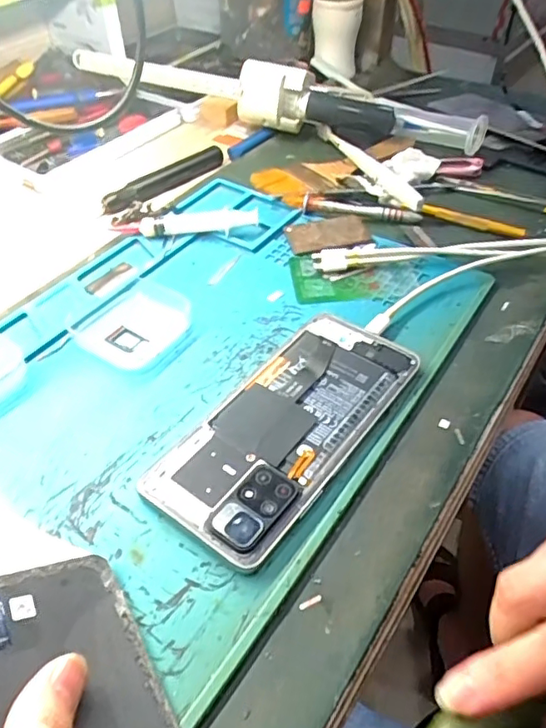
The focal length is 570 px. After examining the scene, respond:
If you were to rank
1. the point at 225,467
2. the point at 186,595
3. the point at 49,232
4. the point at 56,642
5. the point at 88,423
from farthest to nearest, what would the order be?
the point at 49,232 → the point at 88,423 → the point at 225,467 → the point at 186,595 → the point at 56,642

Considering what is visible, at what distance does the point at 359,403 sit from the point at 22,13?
24.28 inches

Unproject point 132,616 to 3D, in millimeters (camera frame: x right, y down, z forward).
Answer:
(-59, 106, 238)

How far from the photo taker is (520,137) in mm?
516

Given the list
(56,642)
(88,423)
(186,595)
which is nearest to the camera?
(56,642)

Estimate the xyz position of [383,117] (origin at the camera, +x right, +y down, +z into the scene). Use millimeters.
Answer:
(102, -227, 523)

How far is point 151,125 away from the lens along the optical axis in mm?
572

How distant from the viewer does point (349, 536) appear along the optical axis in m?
0.264

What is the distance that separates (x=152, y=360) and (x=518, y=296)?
0.796 feet

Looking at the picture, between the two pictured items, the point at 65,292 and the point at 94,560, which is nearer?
the point at 94,560

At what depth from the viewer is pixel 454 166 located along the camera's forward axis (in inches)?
19.17

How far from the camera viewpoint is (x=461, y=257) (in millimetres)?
393

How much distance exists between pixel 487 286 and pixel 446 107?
26.3cm

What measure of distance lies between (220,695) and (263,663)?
0.78 inches

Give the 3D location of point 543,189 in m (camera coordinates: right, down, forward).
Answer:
(0.224, -0.145, 0.470)

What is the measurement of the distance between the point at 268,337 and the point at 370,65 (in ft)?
1.524

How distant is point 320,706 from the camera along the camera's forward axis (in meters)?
0.216

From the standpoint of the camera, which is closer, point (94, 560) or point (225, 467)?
point (94, 560)

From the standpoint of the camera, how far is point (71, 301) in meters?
0.376

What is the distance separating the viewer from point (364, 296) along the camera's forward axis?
1.255 ft

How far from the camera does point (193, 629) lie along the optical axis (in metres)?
0.234

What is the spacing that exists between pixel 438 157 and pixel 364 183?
0.082 meters

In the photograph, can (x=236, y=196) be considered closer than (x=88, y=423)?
No
